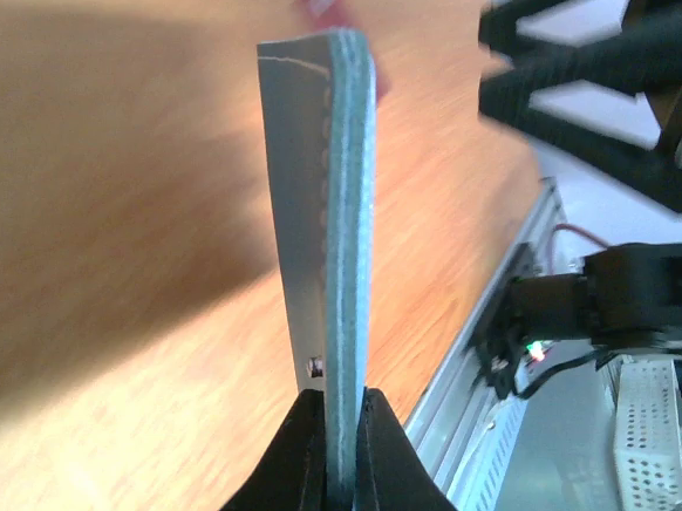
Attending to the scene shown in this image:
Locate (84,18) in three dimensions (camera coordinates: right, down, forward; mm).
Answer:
(-95, -88, 167)

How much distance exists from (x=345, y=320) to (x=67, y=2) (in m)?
0.173

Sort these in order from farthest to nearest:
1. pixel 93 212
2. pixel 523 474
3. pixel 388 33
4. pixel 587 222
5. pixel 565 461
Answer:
pixel 587 222
pixel 565 461
pixel 523 474
pixel 388 33
pixel 93 212

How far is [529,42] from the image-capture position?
193 millimetres

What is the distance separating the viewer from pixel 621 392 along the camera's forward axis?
0.793 metres

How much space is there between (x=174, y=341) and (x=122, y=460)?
0.044 meters

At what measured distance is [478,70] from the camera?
50.4 centimetres

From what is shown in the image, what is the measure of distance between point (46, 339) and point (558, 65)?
0.590ft

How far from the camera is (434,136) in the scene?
38.8 cm

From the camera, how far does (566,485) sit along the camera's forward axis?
0.521 meters

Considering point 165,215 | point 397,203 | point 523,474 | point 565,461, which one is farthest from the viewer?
point 565,461

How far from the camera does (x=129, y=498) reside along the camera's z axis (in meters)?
0.156

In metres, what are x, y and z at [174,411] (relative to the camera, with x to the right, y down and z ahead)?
(-0.063, 0.059, 0.173)

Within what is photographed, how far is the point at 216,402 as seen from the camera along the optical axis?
0.616 feet

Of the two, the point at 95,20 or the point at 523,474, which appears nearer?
the point at 95,20

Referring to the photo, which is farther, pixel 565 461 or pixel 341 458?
pixel 565 461

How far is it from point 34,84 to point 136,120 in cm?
3.5

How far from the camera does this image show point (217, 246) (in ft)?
0.654

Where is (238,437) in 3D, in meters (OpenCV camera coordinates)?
(-0.044, 0.077, 0.194)

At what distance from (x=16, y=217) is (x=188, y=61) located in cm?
10.0

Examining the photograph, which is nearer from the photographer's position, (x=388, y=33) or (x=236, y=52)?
(x=236, y=52)

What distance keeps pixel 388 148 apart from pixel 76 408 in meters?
0.249

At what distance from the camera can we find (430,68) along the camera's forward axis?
402 mm
